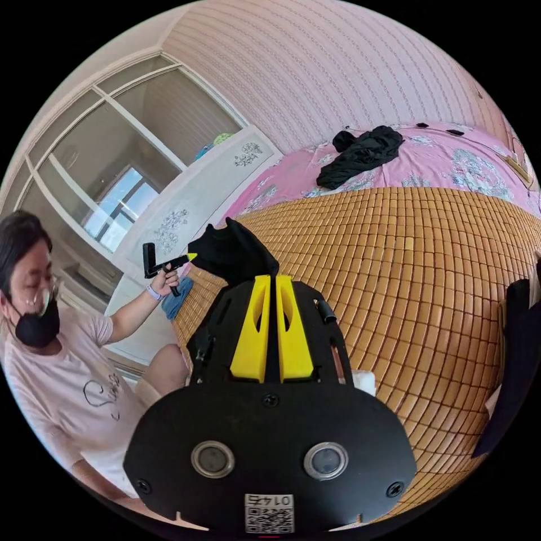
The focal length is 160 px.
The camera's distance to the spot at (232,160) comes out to 108.9 cm.
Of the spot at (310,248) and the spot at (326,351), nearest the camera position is the spot at (326,351).
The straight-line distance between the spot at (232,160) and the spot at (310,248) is 118.8 cm.
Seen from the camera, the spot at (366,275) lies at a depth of 27.7 cm.
